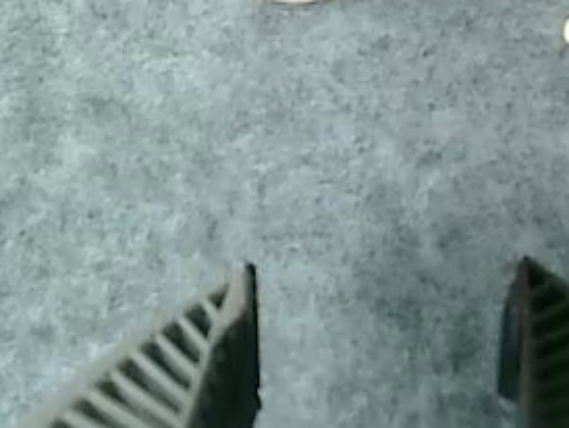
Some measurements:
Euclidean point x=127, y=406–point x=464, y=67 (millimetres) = 89
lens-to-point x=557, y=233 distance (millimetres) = 150
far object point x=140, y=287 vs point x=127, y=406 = point x=140, y=287
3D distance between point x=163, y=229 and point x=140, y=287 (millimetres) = 11
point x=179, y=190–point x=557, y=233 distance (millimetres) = 69
